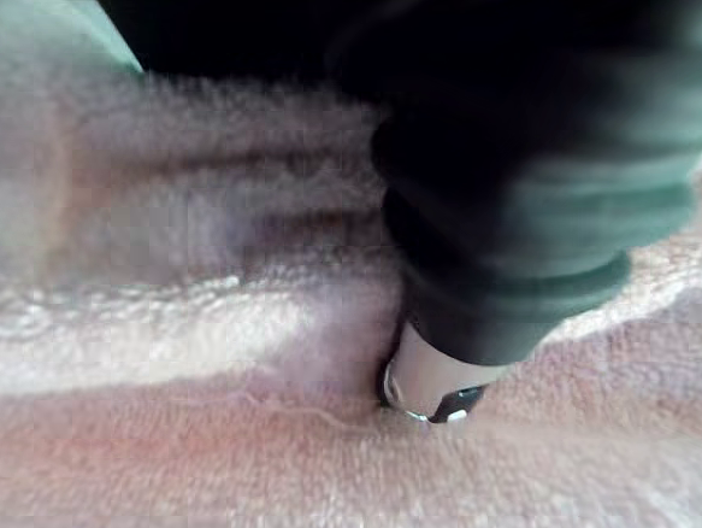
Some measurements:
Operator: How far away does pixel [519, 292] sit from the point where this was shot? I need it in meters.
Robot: 0.07 meters.
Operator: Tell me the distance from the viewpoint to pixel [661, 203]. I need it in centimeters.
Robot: 6 centimeters.
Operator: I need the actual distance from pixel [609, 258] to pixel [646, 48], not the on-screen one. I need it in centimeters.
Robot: 4 centimeters.
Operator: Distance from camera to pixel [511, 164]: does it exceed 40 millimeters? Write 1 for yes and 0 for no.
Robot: 1
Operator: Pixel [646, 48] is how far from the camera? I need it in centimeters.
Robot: 5 centimeters.
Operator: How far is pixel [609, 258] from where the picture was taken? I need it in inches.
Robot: 3 inches.
